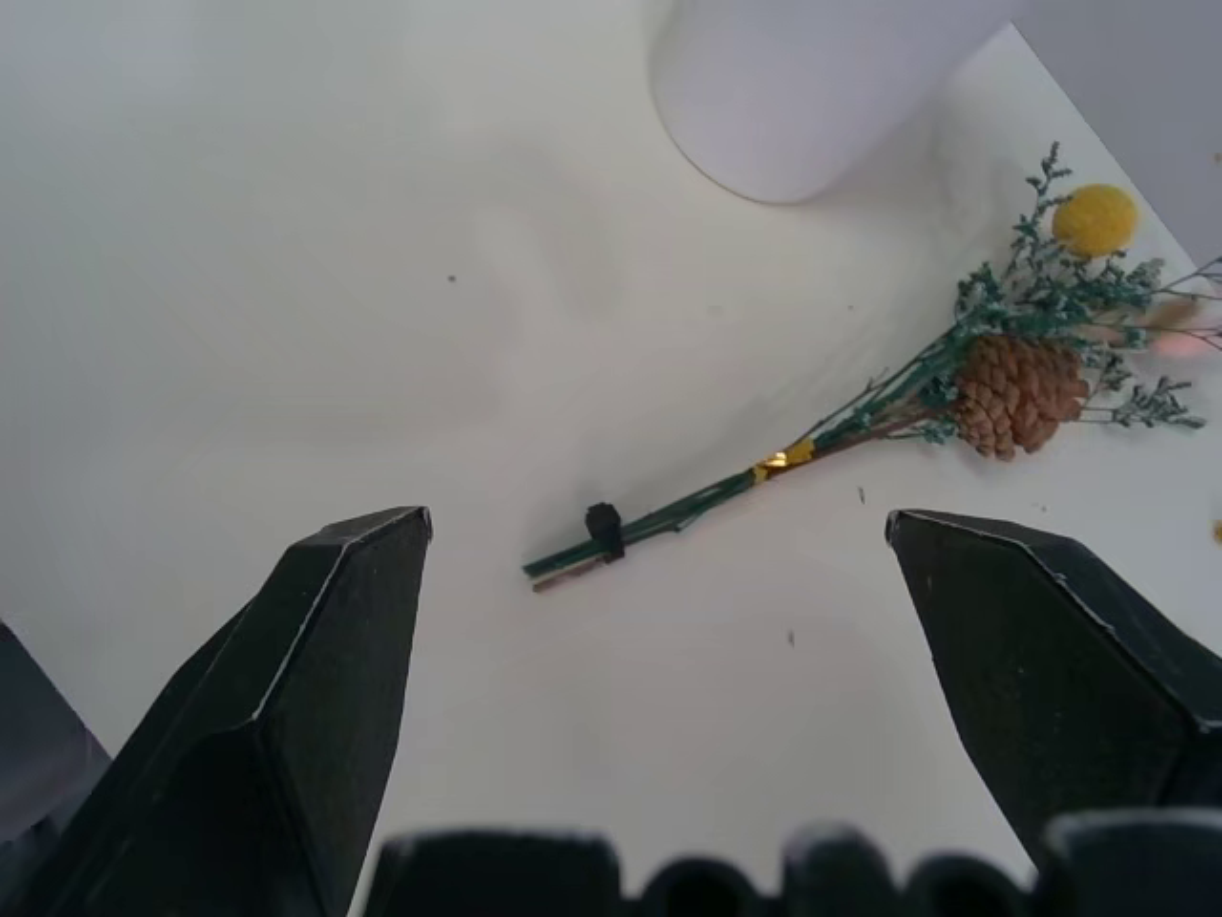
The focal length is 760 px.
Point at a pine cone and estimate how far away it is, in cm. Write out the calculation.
Location: (1020, 386)
Edges: (1011, 459), (1029, 341)
Apparent size = √((1029 - 1011)² + (459 - 341)²) = 119 px
Physical size ≈ 4.4 cm
Depth = focal length · physical size / apparent size = 760 · 4.4 / 119 = 28.1 cm
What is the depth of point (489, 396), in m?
0.213
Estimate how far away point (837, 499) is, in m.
0.250
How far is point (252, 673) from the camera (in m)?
0.062
